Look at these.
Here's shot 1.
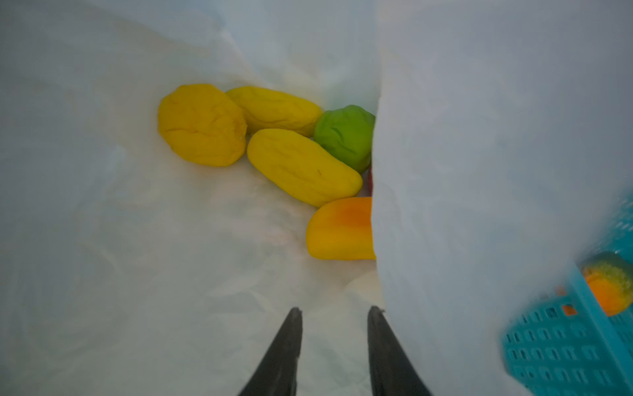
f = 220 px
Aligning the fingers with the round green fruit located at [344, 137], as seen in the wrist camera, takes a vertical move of 3.1 centimetres up.
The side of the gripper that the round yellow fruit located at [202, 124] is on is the left.
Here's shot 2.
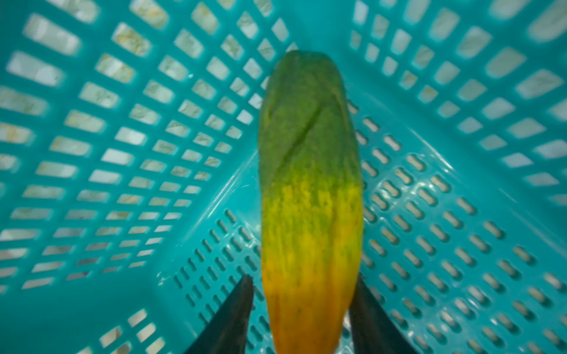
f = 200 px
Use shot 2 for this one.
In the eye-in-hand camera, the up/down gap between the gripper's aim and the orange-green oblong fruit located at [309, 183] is 5.4 centimetres up.
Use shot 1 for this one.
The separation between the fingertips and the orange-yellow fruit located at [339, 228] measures 10.7 centimetres.
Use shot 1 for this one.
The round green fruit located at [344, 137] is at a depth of 23.1 centimetres.
